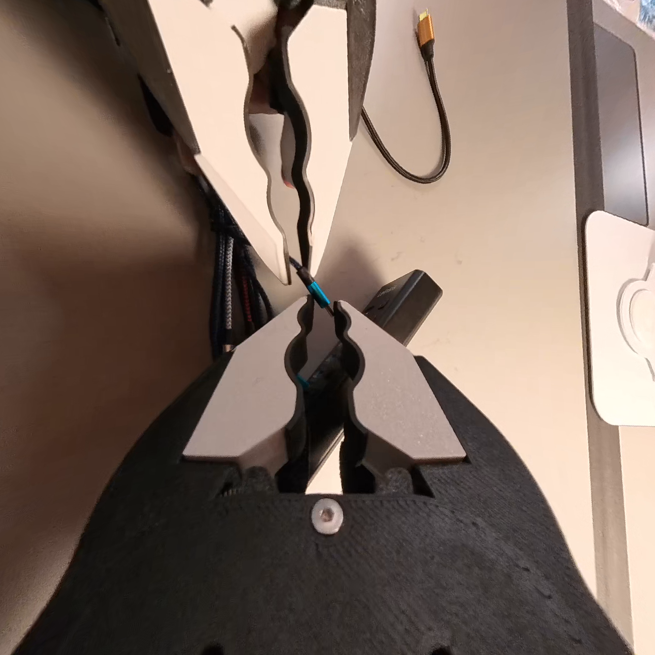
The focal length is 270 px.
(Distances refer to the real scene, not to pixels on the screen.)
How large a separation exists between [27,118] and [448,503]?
0.872 ft

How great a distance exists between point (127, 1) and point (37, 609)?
0.25 m

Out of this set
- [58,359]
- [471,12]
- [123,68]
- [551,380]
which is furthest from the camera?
[471,12]

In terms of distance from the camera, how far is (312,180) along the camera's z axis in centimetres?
12.2

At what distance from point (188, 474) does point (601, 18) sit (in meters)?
0.64

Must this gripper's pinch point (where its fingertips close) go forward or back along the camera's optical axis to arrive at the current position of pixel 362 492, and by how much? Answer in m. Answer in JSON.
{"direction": "forward", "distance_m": 0.030}

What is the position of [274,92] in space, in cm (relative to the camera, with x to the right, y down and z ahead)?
(-2.3, -10.1, 11.9)

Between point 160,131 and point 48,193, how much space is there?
0.240 ft

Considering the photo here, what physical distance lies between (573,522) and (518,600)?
0.31 metres

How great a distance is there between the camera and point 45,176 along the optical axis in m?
0.15

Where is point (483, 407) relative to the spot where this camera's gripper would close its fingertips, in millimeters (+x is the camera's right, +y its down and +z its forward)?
(133, 80, 77)

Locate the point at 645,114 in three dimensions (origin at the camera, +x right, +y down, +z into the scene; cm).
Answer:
(41.8, -28.0, 36.1)

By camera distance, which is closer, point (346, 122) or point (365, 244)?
point (346, 122)

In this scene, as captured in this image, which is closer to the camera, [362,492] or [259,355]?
[259,355]

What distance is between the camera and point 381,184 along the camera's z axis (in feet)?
0.73

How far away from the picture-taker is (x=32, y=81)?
0.514 ft

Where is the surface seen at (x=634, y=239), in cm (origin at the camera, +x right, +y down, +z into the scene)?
(35.3, -10.1, 31.6)

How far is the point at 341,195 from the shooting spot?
0.694 ft

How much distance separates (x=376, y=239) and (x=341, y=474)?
17.4 cm

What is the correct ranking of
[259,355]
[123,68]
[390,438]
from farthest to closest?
[123,68], [259,355], [390,438]

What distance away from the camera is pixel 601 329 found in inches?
11.11

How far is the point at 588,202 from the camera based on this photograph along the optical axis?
0.30 m

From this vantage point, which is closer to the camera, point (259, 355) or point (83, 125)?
point (259, 355)

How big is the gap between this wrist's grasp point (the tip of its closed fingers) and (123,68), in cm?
19.7

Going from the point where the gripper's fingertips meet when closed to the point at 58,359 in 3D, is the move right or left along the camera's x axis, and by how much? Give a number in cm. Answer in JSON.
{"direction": "left", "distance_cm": 14.3}

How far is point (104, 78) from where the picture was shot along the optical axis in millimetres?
169

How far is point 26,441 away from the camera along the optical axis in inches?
5.49
